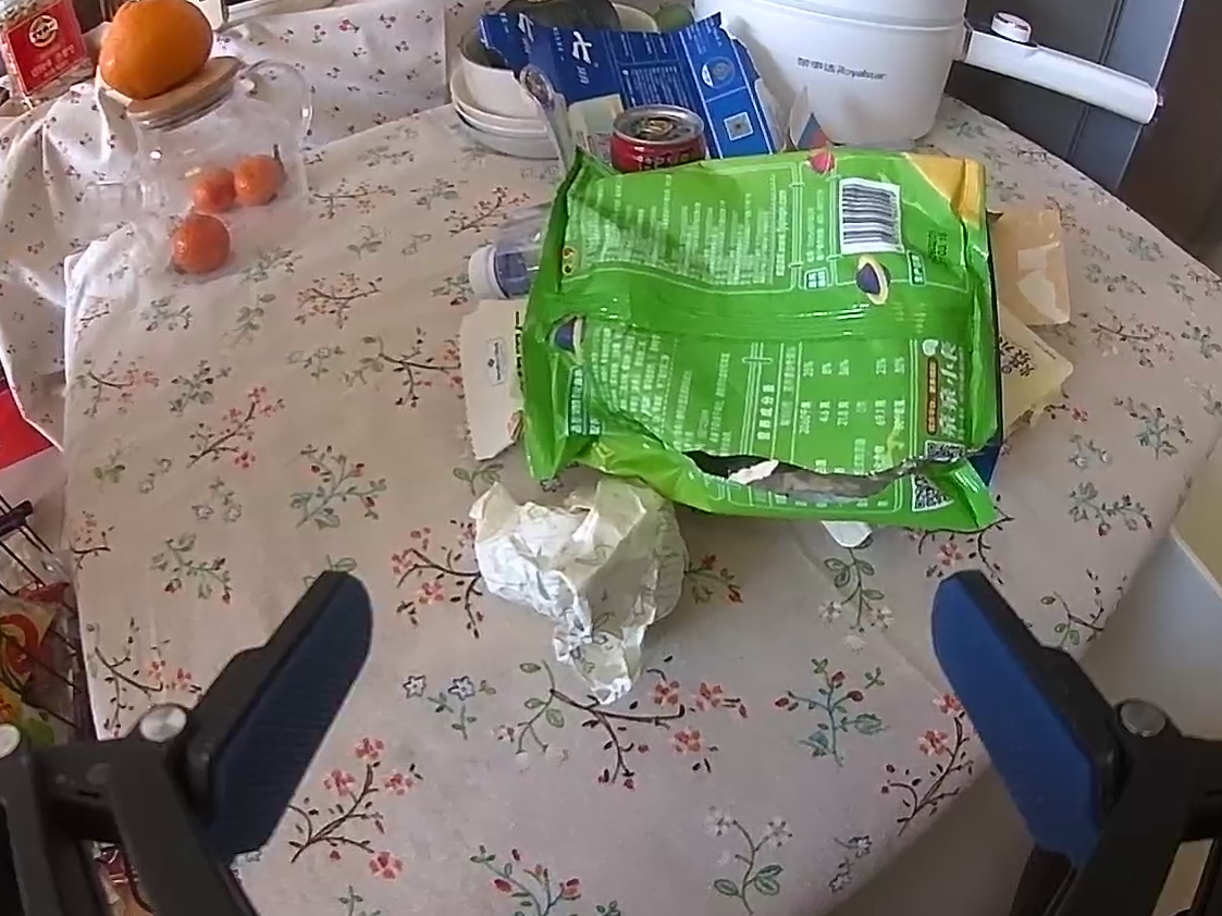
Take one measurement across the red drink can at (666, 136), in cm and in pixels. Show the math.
Physical span ≈ 4.9 cm
Endpoints: (608, 143), (703, 133)
Span in pixels = √((703 - 608)² + (143 - 133)²) = 96 px
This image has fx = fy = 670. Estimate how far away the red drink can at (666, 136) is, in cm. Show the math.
Distance from the camera = focal length × physical span / span in pixels = 670 × 4.9 / 96 = 34.2 cm
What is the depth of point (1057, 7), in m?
0.533
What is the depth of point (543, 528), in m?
0.235
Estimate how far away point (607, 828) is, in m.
0.189
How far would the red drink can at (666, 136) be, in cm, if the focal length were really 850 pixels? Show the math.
Distance from the camera = focal length × physical span / span in pixels = 850 × 4.9 / 96 = 43.4 cm
